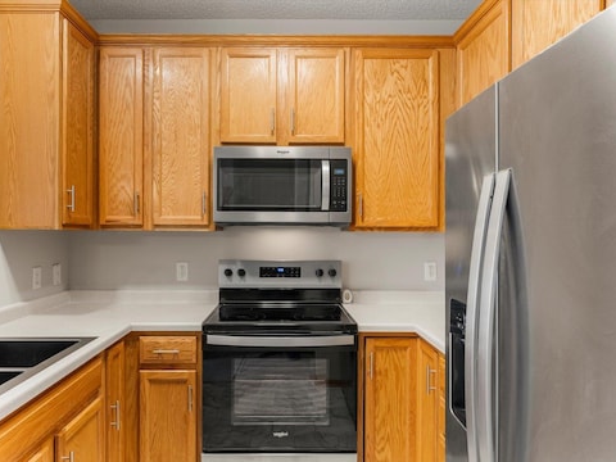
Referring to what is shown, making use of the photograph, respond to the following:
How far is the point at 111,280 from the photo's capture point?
9.44 ft

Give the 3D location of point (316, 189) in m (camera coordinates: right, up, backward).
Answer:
(0.04, 0.21, -2.51)

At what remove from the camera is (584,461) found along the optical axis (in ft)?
2.30

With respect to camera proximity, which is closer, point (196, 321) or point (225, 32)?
point (196, 321)

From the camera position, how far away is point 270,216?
250 cm

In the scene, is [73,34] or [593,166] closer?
[593,166]

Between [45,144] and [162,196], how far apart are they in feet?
2.03

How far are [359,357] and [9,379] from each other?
1.41m

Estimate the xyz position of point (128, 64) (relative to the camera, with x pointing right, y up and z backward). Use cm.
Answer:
(-95, 88, -254)

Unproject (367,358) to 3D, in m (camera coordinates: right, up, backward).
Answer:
(0.27, -0.58, -2.26)

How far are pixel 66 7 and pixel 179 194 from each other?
995 millimetres

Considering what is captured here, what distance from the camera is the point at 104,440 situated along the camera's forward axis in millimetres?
1921

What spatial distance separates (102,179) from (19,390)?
4.93 feet

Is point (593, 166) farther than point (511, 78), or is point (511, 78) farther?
point (511, 78)

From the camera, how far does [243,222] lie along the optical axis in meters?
2.50

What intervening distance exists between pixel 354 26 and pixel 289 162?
40.1 inches

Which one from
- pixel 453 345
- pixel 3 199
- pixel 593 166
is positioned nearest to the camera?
pixel 593 166

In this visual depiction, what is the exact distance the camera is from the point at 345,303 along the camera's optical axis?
2844 mm

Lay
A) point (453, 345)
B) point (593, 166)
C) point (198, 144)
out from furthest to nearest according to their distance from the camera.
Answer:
point (198, 144), point (453, 345), point (593, 166)

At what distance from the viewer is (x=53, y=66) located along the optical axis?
6.99ft

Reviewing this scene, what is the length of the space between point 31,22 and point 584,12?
2.16m

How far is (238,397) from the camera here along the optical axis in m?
2.22

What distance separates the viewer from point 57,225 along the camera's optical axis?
214 centimetres
